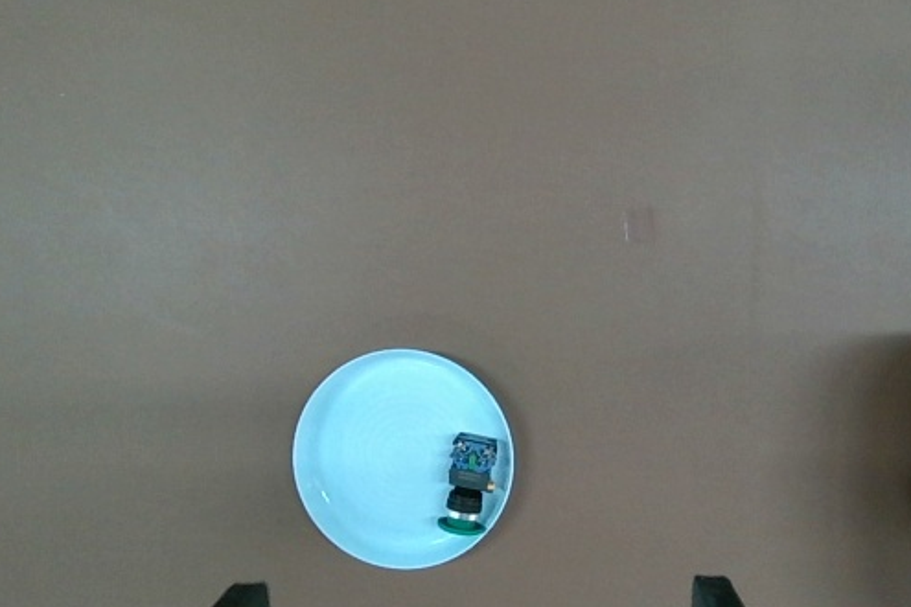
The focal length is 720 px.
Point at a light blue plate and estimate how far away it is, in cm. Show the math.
Position in the image: (380, 425)
Endpoints: (403, 350), (403, 569)
Apparent span = 569 - 350 = 219 px
Physical span ≈ 18.3 cm
Distance from the camera = focal length * physical span / apparent span = 720 * 18.3 / 219 = 60.2 cm
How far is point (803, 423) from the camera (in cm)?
58.6
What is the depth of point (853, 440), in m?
0.584
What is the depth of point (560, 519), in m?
0.600
